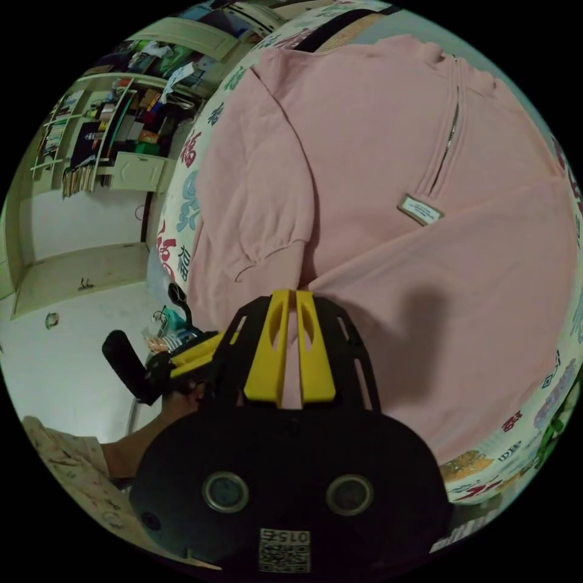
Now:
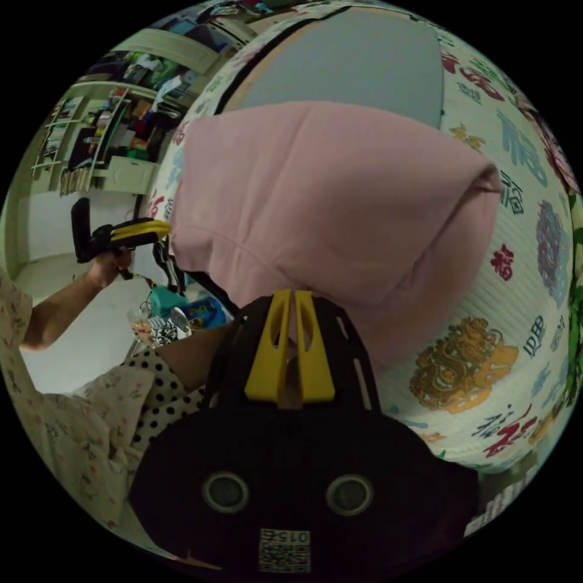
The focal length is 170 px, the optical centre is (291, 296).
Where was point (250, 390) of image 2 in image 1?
on the gripper
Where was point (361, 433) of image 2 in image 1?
on the gripper
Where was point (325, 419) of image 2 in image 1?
on the gripper
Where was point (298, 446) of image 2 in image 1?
on the gripper
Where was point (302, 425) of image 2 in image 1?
on the gripper
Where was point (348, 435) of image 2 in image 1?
on the gripper
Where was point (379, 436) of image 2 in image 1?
on the gripper
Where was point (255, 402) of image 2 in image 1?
on the gripper
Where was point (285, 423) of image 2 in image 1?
on the gripper
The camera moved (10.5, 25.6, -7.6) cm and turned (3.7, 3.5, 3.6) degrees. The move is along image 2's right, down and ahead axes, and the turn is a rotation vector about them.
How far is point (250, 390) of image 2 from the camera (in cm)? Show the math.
Match in image 1: it moves with the camera, so can't triangulate
Estimated depth ≈ 5.9 cm
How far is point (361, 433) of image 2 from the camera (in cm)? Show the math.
Match in image 1: it moves with the camera, so can't triangulate
Estimated depth ≈ 4.1 cm
